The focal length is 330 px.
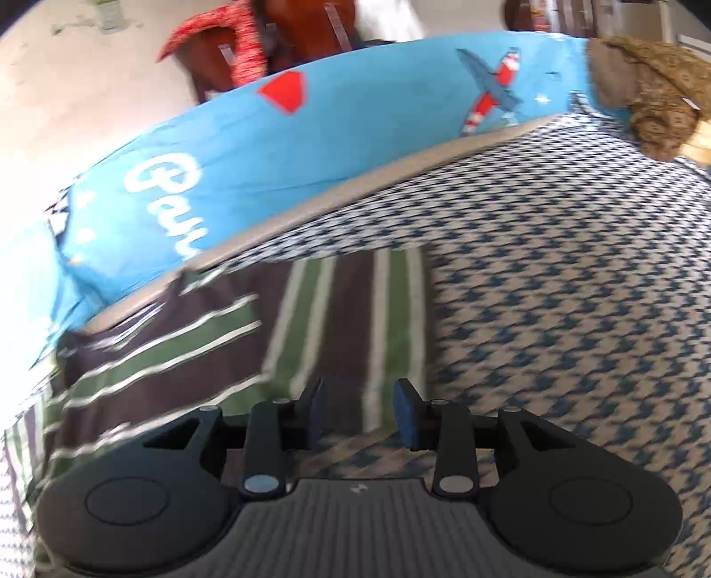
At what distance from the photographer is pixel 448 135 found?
37.3cm

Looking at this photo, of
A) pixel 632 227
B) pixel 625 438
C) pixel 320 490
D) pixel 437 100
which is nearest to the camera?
pixel 320 490

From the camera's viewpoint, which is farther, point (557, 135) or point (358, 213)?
point (557, 135)

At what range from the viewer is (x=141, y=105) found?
764mm

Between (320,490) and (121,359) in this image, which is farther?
(121,359)

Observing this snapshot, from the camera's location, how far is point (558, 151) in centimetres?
33.0

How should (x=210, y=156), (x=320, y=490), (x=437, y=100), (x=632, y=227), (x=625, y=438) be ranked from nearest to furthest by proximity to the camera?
(x=320, y=490) → (x=625, y=438) → (x=632, y=227) → (x=210, y=156) → (x=437, y=100)

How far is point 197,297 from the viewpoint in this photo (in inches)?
10.24

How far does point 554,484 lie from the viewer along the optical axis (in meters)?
0.05

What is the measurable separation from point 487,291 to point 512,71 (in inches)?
14.82

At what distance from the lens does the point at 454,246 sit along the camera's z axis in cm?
25.3

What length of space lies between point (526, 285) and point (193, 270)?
28.7cm

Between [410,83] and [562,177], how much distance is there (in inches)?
8.22

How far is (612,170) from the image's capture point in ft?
0.95

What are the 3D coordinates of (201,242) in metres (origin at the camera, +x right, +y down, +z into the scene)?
(-0.178, -0.076, 0.345)

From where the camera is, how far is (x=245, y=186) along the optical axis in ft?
1.10

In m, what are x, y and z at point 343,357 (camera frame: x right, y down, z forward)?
(-0.009, 0.030, 0.204)

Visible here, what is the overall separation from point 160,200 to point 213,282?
0.14 m

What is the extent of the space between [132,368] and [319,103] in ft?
1.07

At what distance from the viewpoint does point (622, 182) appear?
10.77 inches

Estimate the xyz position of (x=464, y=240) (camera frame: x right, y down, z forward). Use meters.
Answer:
(0.087, -0.055, 0.256)

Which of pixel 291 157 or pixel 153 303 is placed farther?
pixel 291 157

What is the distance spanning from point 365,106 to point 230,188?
0.589 feet
